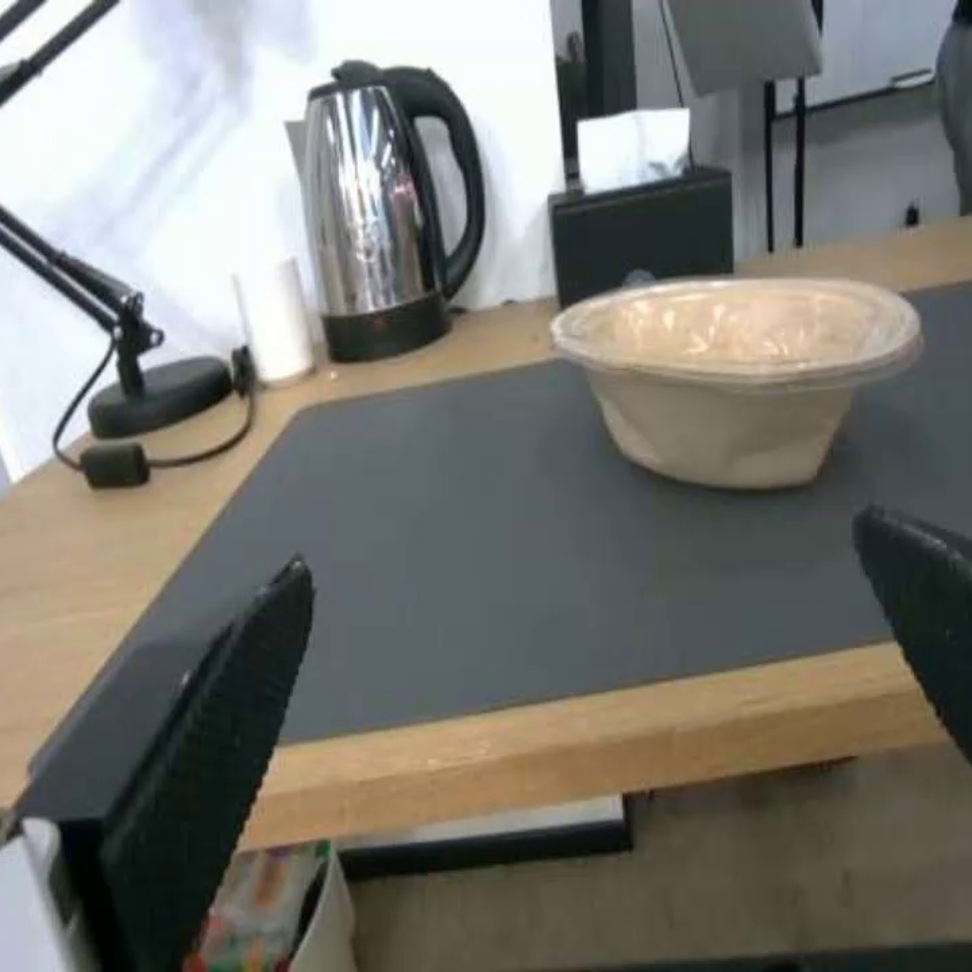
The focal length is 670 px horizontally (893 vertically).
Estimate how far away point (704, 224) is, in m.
0.672
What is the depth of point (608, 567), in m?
0.303
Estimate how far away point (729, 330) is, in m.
0.394
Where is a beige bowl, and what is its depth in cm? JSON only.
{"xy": [725, 380], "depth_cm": 29.0}
